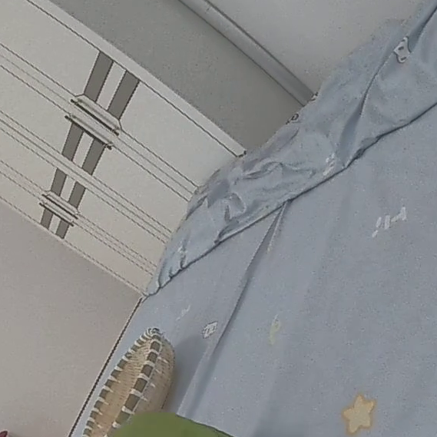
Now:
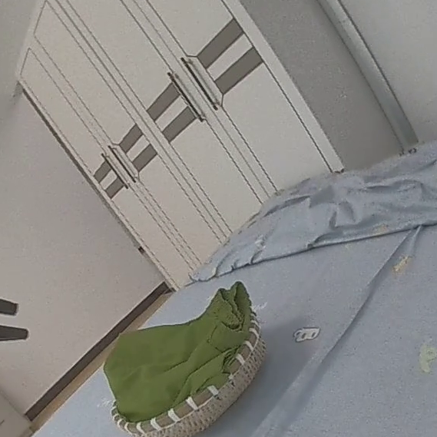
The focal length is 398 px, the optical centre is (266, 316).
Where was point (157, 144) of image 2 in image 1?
[82, 180]
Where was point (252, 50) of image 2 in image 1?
[127, 73]
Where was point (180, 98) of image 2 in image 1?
[85, 134]
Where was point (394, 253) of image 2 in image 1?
[266, 235]
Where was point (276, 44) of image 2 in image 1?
[145, 60]
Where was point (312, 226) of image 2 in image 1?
[214, 224]
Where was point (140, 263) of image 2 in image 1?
[111, 283]
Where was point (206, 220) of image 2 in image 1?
[150, 232]
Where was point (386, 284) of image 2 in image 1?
[259, 268]
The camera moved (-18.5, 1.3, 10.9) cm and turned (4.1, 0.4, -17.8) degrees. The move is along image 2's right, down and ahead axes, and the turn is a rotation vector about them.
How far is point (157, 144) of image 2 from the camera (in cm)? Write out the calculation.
Same point in image 1: (82, 180)
Lens distortion: too large to triangulate
Depth by eye ≈ 178.6 cm
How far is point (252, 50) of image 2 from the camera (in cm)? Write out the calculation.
Same point in image 1: (127, 73)
Lens distortion: too large to triangulate
Depth by eye ≈ 120.6 cm
